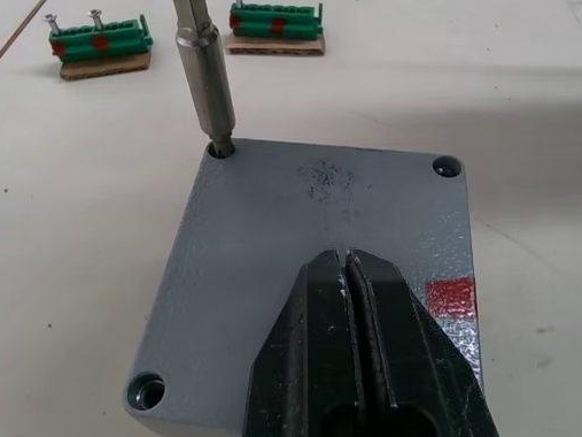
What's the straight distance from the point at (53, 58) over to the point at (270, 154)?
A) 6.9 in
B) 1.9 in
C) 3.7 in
A
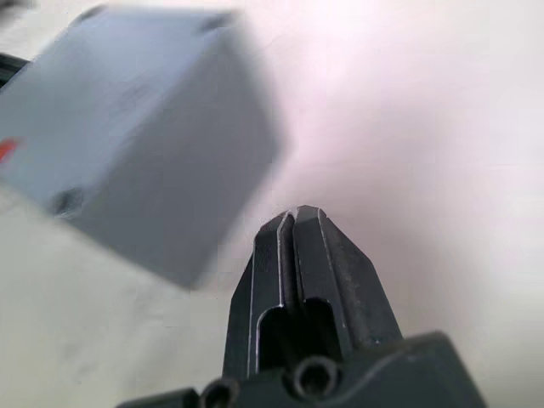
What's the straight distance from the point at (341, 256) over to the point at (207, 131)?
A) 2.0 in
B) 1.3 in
A
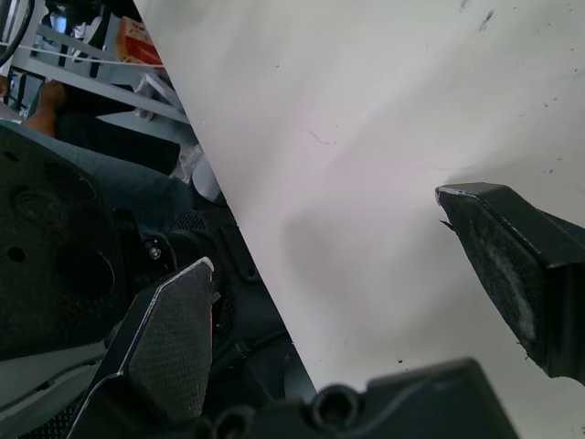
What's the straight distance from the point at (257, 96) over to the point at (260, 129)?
0.7 in
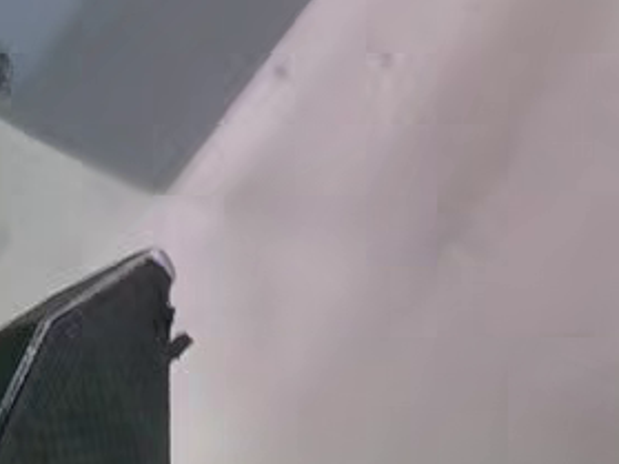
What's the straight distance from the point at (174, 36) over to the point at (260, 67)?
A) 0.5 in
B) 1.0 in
B
